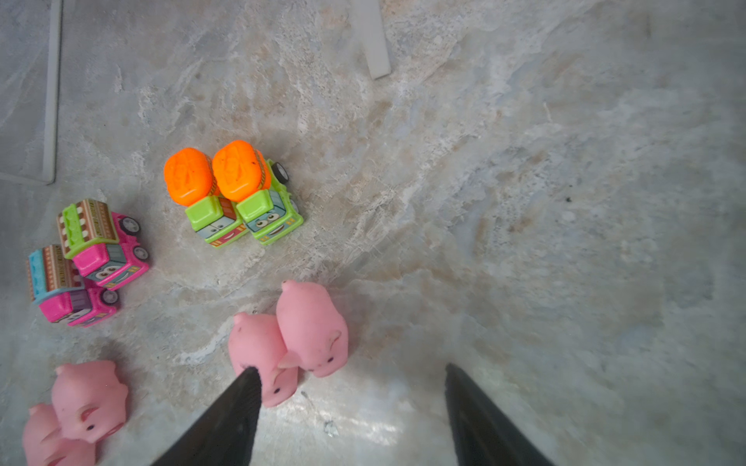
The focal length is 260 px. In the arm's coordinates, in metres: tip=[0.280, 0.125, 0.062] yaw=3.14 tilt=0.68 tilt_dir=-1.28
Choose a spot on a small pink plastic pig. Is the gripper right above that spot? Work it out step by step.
Small pink plastic pig: pixel (89, 393)
Going straight down, the gripper lands at: (371, 346)
Gap right in the image ≈ -0.173 m
Gap up in the image ≈ -0.030 m
Image right, in the arm's axes = (cos(yaw), sin(yaw)) = (cos(3.14), sin(3.14)) = (-1.000, 0.002)
Image up, in the arm's axes = (-sin(yaw), cos(yaw)) = (-0.002, -1.000)
Move = gap right · image right + gap up · image up = -0.173 · (-1.000, 0.002) + (-0.030) · (-0.002, -1.000) = (0.173, 0.030) m
Target = tip + move = (0.280, 0.125) + (0.173, 0.030) = (0.453, 0.155) m
Distance to move = √(0.173² + 0.030²) = 0.176 m
Lined up (within 0.02 m)? 0.176 ≥ 0.02, so no
